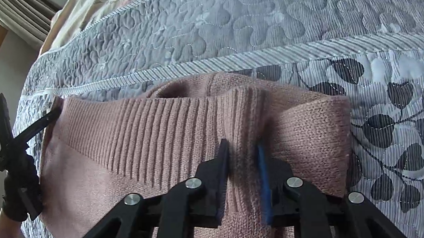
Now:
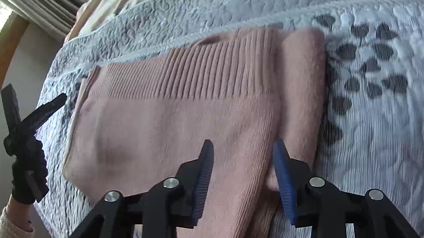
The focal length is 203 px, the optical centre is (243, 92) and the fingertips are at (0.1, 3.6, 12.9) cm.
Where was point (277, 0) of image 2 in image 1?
[271, 26]
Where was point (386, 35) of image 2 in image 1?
out of view
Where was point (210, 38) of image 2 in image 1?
[174, 84]
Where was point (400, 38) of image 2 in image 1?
out of view
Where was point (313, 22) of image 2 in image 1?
[329, 70]
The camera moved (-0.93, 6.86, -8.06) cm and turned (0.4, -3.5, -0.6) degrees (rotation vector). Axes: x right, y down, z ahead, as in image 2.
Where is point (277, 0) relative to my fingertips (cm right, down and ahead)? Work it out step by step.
In image 1: (271, 26)
Lens distortion: too large to triangulate
Depth: about 25.8 cm
Right of the camera: about 4.8 cm
Down from the camera: about -12.9 cm
Offset = (right, down, depth) - fingertips = (4.8, -12.9, 25.8) - (0.1, 3.6, 12.9) = (4.7, -16.5, 12.9) cm
Between the fingers? no
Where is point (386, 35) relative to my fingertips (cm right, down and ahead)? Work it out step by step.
In image 1: out of view, so can't triangulate
Depth: about 16.4 cm
Right of the camera: about 14.8 cm
Down from the camera: about -5.9 cm
Offset = (right, down, depth) - fingertips = (14.8, -5.9, 16.4) - (0.1, 3.6, 12.9) = (14.7, -9.5, 3.5) cm
Between the fingers? no
